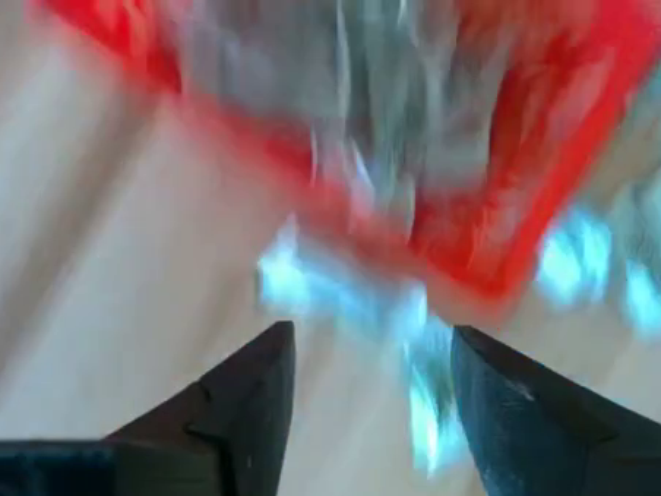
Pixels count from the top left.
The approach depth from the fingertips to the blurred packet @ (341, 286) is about 8 cm.
